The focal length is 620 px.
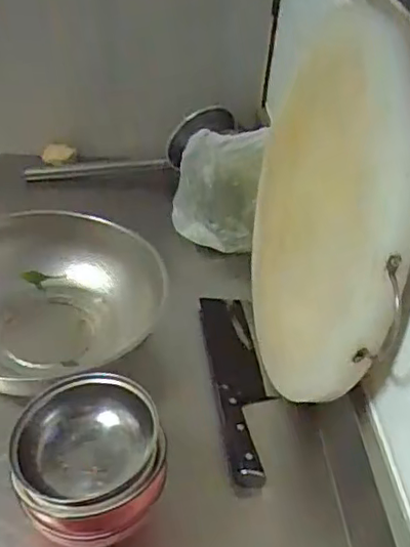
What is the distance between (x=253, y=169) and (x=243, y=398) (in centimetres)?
35.0

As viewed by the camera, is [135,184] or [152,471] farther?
[135,184]

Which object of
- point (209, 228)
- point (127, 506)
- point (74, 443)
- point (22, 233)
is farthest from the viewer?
point (209, 228)

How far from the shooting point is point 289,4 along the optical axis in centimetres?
118.1

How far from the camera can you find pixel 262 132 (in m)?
0.871

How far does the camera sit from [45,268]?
2.813 feet

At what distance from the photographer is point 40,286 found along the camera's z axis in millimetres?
866

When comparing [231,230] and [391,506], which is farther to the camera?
[231,230]

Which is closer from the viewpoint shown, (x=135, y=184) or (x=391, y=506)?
(x=391, y=506)

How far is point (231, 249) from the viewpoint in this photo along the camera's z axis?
968 mm

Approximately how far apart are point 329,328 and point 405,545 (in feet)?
0.657

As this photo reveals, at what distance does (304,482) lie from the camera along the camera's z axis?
0.698 m

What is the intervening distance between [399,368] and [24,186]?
0.758 m

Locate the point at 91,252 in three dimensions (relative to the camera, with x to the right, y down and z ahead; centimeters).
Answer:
(-15.9, -2.9, 86.2)

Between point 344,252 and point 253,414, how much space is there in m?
0.247

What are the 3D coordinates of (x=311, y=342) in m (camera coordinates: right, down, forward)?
(0.108, 0.071, 0.630)

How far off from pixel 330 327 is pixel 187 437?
0.249m

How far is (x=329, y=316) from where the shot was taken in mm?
603

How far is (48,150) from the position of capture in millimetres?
1133

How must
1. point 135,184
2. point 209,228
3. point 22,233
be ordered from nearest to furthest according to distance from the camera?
point 22,233, point 209,228, point 135,184

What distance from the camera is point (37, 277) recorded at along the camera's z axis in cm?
86.3

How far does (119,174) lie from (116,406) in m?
0.569

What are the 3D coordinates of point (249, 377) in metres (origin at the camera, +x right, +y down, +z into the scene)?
(0.053, 0.125, 0.735)
